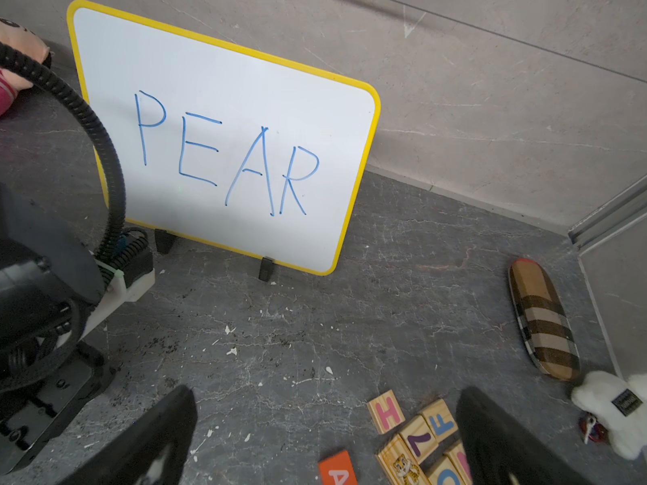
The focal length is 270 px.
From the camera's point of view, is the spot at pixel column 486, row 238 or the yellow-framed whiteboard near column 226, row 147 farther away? The spot at pixel column 486, row 238
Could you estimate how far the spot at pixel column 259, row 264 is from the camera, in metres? 0.372 metres
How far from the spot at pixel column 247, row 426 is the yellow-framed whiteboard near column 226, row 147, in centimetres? 26.9 centimetres
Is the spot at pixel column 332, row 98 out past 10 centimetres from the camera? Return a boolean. True
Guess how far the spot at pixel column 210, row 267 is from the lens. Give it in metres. 0.360 metres
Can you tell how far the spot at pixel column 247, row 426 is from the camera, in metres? 0.276 metres
